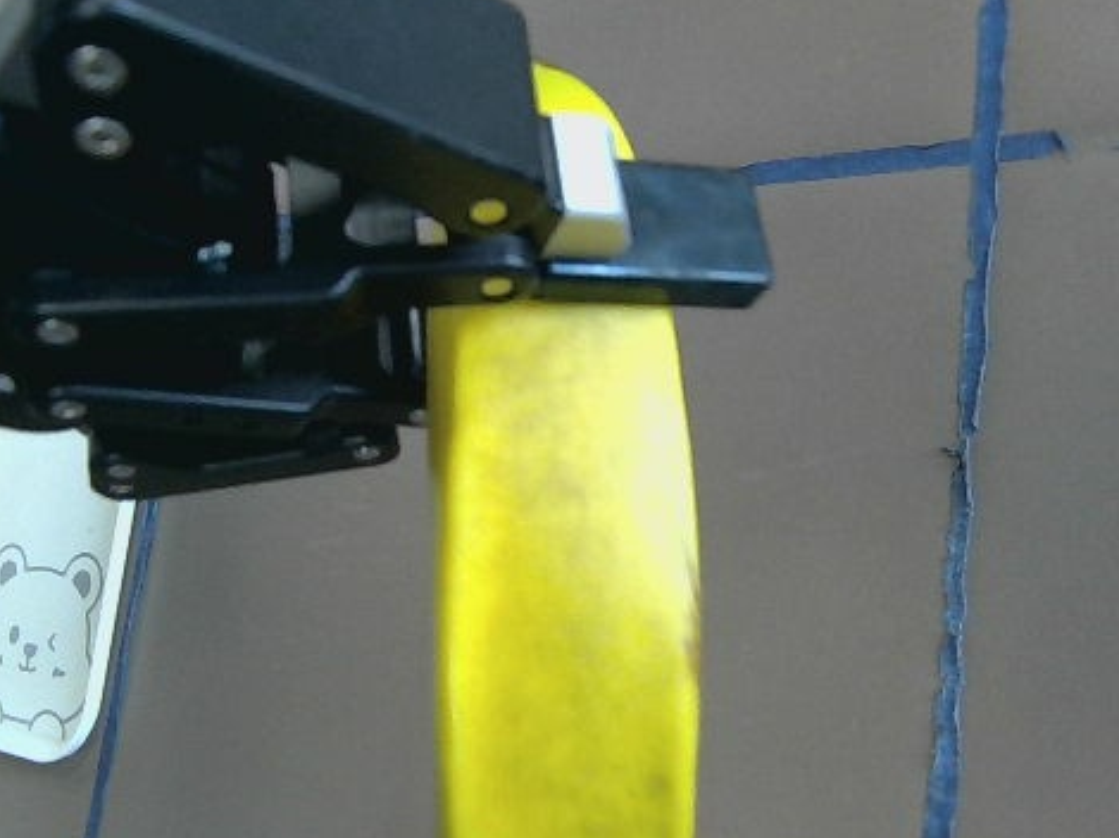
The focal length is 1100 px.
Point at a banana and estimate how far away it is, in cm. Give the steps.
Pixel: (558, 424)
Edges: (438, 648), (695, 658)
Apparent size = √((695 - 438)² + (658 - 648)²) = 257 px
Actual size ≈ 3.9 cm
Depth = focal length · actual size / apparent size = 1100 · 3.9 / 257 = 16.7 cm
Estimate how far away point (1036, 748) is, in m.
0.344
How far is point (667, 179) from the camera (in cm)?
18.0
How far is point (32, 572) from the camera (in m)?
0.628
